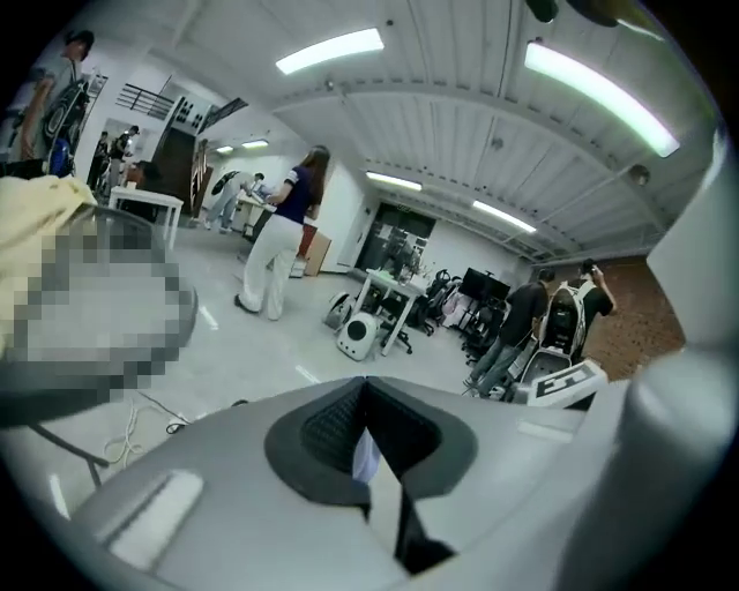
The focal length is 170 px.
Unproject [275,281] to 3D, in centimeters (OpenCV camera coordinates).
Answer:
(-79.7, -9.4, 148.4)

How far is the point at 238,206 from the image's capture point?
3.471m

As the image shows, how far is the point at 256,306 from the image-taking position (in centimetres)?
148.4

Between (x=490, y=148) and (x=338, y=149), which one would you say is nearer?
(x=490, y=148)

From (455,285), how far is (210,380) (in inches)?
134.07

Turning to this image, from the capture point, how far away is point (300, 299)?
2309 mm

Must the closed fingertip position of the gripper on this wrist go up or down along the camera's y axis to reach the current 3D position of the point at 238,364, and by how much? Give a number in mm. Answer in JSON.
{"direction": "down", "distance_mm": 410}

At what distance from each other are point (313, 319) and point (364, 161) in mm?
3753

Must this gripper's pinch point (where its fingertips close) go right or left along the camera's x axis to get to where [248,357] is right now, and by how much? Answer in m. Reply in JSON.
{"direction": "left", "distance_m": 0.785}

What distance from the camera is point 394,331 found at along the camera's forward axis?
1748 millimetres

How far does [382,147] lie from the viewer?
2715mm

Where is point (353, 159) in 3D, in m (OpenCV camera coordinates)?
(-0.203, -2.887, 3.281)

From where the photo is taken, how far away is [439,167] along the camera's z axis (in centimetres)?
263.3

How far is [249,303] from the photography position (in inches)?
57.11

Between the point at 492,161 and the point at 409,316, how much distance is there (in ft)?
8.310

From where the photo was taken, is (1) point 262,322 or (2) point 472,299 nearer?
(1) point 262,322

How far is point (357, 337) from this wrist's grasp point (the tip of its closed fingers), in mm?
1441

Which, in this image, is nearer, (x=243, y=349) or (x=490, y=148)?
(x=243, y=349)

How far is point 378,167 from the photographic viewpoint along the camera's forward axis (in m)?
3.416

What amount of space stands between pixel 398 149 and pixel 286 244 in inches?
110.16

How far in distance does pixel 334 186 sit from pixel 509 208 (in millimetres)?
3462

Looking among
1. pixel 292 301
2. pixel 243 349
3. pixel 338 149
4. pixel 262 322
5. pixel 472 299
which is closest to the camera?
pixel 243 349

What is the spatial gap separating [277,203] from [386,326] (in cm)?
191.5

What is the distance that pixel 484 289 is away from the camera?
4011mm

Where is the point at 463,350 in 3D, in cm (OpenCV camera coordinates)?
(199.8, 117.7, 309.4)

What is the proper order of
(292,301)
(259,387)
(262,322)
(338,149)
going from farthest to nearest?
(338,149) > (292,301) > (262,322) > (259,387)

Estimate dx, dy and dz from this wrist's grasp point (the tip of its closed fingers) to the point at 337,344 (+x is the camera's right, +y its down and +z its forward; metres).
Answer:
(-0.246, 0.443, 1.465)
